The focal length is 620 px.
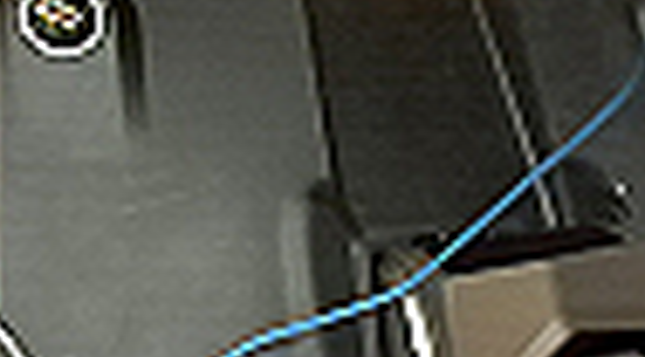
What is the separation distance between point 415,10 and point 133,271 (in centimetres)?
32.5

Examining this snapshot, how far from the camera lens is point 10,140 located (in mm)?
406

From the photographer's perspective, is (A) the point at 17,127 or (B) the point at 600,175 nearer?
(A) the point at 17,127

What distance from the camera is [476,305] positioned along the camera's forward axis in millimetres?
318

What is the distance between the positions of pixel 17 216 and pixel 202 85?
0.479 feet

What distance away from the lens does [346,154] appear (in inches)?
18.75

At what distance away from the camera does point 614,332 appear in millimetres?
255

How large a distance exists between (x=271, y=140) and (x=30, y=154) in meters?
0.155

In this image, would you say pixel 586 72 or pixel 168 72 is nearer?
pixel 168 72

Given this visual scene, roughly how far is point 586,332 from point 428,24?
35.2cm

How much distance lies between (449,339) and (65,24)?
320 millimetres

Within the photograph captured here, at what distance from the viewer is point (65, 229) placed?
1.308 ft

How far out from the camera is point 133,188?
412 millimetres

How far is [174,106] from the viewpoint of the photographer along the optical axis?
43.3 cm

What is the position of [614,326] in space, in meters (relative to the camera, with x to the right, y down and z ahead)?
(0.114, 0.058, 0.240)

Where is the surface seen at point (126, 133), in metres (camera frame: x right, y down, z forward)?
(-0.131, -0.030, 0.421)

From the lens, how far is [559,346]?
0.265 m

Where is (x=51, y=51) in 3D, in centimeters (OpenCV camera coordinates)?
(-18.0, -8.5, 42.1)

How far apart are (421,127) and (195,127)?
0.605ft

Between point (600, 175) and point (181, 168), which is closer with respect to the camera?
point (181, 168)

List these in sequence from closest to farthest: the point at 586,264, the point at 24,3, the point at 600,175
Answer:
the point at 586,264, the point at 24,3, the point at 600,175

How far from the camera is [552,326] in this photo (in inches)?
10.48

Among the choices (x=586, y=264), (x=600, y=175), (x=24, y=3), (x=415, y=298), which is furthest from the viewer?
(x=600, y=175)
